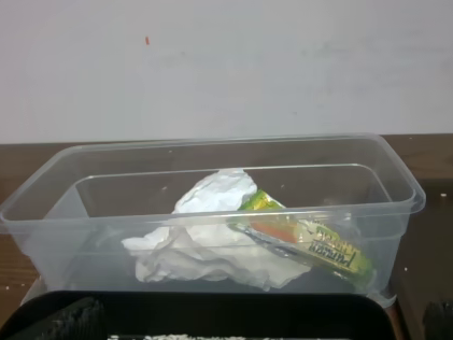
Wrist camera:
Query: The black tray at (241, 312) within 300 millimetres of the fingers' ends?
Result: Yes.
Query: How far are the tips of the gripper jaws from the snack wrapper at (311, 242)?
Result: 169 millimetres.
Query: Determine the axial distance between the fingertips and the crumpled napkin at (203, 253).
Result: 147 millimetres.
Query: Relative to my fingertips, how far to the side is the crumpled napkin at (203, 253)?
Result: 46 millimetres to the left.
